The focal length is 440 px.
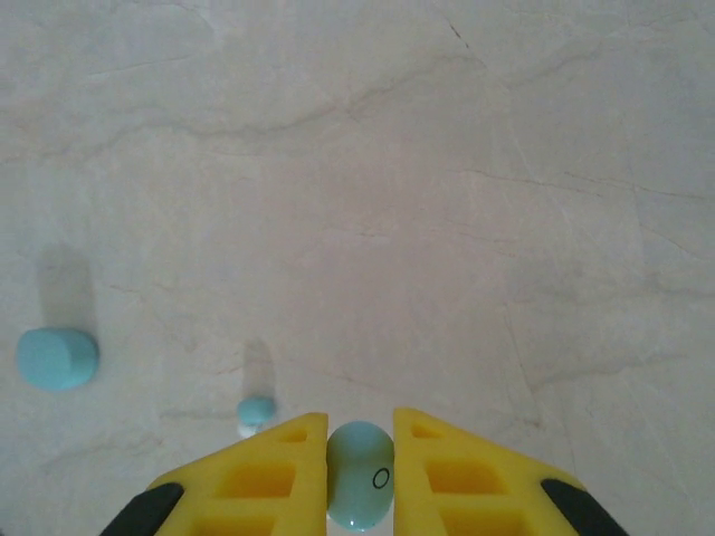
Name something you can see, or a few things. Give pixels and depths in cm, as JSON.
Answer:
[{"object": "pale blue earbud", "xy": [360, 486], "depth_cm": 8.4}, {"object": "closed round light-blue case", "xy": [56, 357], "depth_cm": 29.7}]

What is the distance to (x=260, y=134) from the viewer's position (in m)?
0.271

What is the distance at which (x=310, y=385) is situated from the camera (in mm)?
251

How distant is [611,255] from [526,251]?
36mm

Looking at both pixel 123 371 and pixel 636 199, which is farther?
pixel 123 371

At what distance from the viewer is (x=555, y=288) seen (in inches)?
8.05

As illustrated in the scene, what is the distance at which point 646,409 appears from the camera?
0.620 ft

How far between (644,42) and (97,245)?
1.158 feet

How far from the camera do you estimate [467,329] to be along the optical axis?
219mm

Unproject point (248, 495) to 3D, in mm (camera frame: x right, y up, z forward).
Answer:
(-17, -37, 72)

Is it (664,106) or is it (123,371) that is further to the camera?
(123,371)

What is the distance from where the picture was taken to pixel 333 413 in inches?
9.65

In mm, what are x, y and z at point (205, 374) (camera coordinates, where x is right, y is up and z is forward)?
(-94, -67, 280)

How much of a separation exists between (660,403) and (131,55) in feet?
1.263

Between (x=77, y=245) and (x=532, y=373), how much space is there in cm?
32.5

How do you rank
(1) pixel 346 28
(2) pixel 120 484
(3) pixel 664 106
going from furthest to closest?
1. (2) pixel 120 484
2. (1) pixel 346 28
3. (3) pixel 664 106

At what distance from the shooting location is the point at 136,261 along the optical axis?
306mm

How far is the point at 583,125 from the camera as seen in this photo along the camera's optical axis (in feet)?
0.665
